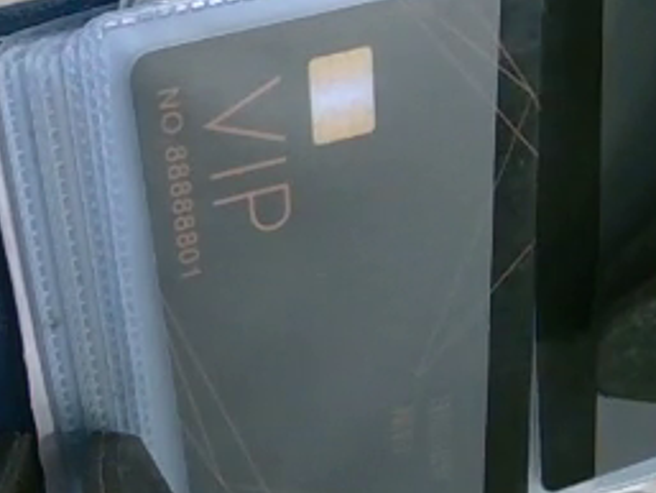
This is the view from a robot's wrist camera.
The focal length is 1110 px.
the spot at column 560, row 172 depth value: 16.9cm.
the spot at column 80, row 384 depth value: 14.1cm.
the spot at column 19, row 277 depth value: 13.3cm.
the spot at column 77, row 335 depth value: 13.8cm.
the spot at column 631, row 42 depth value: 16.9cm.
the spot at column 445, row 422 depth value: 17.2cm.
